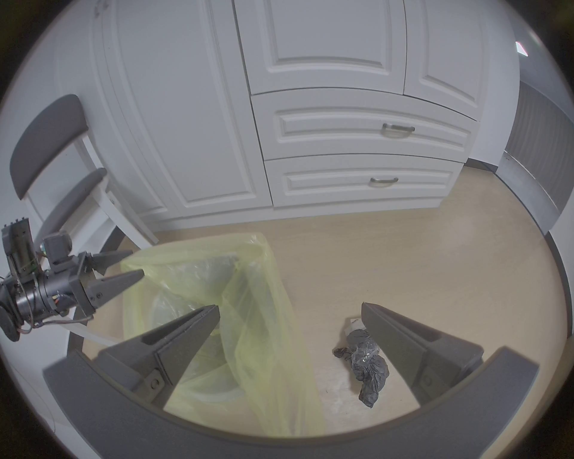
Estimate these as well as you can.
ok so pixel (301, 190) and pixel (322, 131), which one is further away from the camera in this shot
pixel (301, 190)
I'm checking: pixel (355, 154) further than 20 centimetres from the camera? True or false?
true
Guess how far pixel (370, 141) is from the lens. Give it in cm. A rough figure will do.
38
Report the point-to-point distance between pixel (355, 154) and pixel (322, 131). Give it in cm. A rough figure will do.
12
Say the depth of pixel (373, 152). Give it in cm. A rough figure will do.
40
